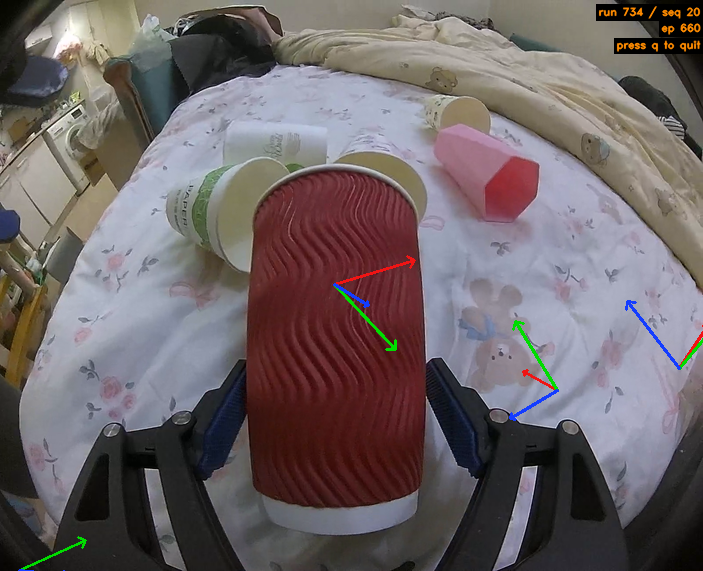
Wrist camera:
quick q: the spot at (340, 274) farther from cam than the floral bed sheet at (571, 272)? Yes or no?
no
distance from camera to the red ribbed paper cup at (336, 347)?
The depth is 78 millimetres.
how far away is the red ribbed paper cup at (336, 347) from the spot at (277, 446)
Close to 36 millimetres.
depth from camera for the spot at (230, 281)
Looks like 170 millimetres.
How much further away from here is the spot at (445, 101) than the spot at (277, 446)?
Around 164 millimetres deeper.
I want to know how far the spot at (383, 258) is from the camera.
It's 92 millimetres away.
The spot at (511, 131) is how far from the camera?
273 millimetres or so.
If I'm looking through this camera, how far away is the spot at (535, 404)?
108 millimetres, roughly.
